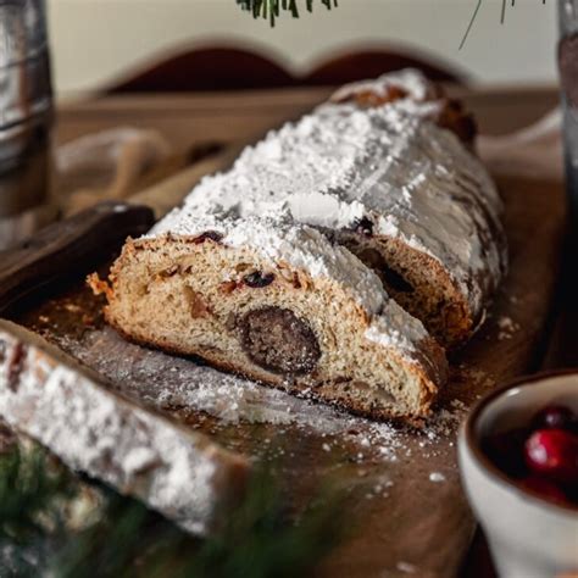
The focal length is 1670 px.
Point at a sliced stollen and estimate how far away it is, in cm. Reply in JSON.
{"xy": [273, 312], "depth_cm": 60.1}
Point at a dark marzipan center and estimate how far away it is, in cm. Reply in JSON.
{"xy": [279, 340], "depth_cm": 60.6}
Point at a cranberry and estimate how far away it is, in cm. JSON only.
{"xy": [544, 489], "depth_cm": 47.8}
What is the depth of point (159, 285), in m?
0.627
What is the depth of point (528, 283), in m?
0.695
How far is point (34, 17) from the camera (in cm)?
72.0
